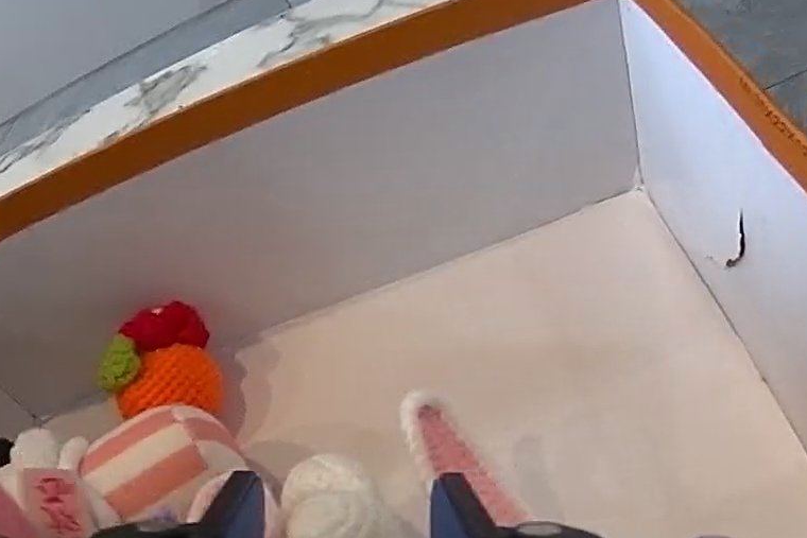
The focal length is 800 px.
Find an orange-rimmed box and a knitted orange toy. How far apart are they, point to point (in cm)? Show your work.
Orange-rimmed box: at (525, 198), depth ≈ 30.6 cm
Knitted orange toy: at (159, 361), depth ≈ 28.5 cm
Difference across the image ≈ 15.1 cm
Depth difference = 30.6 − 28.5 = 2.1 cm
Distance = √(difference across the image² + depth difference²) = √(15.1² + 2.1²) = 15.2 cm
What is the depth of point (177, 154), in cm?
26.1
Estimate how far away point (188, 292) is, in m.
0.304
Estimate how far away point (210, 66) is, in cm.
50.5
